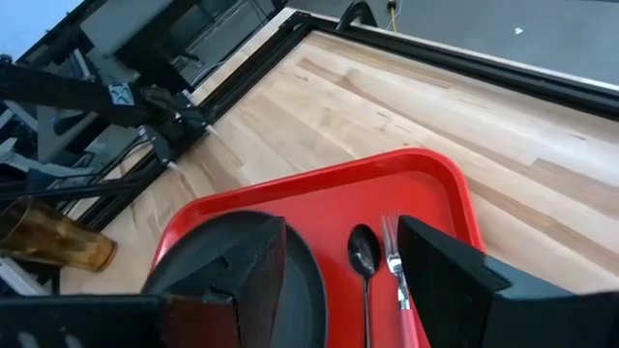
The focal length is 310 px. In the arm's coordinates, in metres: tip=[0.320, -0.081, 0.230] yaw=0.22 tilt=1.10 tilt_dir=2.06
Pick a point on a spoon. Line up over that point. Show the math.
Spoon: pixel (365, 256)
Where the gripper would land: (452, 347)
Error right in the image ≈ -0.066 m
Error up in the image ≈ 0.092 m
Image right, in the arm's axes = (cos(yaw), sin(yaw)) = (cos(0.22), sin(0.22)) = (0.976, 0.218)
Image up, in the arm's axes = (-sin(yaw), cos(yaw)) = (-0.218, 0.976)
Move = error right × image right + error up × image up = -0.066 × (0.976, 0.218) + 0.092 × (-0.218, 0.976) = (-0.084, 0.075) m
Target = tip + move = (0.320, -0.081) + (-0.084, 0.075) = (0.236, -0.006) m
Length of the move = √((-0.084)² + 0.075²) = 0.113 m
Already lined up (within 0.02 m)? 0.113 ≥ 0.02, so no
